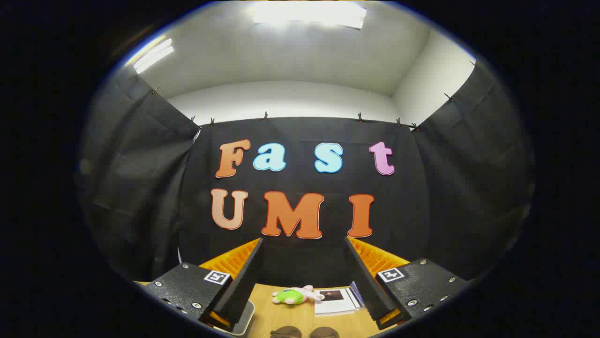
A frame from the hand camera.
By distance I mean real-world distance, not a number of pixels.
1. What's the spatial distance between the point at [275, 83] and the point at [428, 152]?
Looks like 2287mm.
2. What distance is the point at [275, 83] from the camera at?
The depth is 1976mm.
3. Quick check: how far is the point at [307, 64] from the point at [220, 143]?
About 1793mm.
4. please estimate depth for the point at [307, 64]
1658mm from the camera.
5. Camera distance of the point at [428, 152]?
I'd estimate 921mm.
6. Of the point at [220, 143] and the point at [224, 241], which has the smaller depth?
The point at [224, 241], it seems.
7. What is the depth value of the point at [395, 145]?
1033mm or so.
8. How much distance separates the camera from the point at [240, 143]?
Close to 1118mm.
